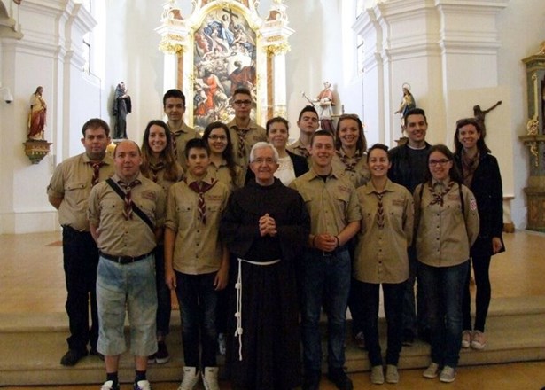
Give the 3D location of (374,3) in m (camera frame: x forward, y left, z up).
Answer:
(11.73, -2.65, 4.98)

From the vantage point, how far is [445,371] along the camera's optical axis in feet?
10.9

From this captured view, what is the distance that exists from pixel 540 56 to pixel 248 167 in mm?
9830

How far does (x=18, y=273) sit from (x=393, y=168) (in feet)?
16.0

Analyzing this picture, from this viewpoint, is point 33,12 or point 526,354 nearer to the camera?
point 526,354

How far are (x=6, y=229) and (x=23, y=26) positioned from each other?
4.53m

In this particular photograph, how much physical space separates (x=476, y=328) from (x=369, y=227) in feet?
4.50

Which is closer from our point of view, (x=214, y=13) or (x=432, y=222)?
(x=432, y=222)

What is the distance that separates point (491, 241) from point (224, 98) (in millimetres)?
12860

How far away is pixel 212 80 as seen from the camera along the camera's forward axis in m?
15.5

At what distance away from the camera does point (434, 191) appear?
3.39 metres

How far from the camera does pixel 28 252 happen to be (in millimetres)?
7523

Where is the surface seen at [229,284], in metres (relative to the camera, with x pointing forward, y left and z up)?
(3.08, 0.29, -0.61)

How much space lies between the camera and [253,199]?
296cm

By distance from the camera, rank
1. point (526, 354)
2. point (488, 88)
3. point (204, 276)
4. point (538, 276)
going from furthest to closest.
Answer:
point (488, 88) > point (538, 276) > point (526, 354) > point (204, 276)

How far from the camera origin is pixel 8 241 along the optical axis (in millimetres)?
8742

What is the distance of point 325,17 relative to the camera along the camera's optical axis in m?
16.2

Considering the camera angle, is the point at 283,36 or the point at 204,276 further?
the point at 283,36

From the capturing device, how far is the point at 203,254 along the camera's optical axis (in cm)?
305

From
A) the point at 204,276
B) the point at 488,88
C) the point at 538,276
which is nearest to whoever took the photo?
the point at 204,276

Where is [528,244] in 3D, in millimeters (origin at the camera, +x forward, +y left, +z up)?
(8023, -4548, -873)

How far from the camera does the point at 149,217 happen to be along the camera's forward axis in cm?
305

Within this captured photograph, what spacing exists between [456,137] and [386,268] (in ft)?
4.30
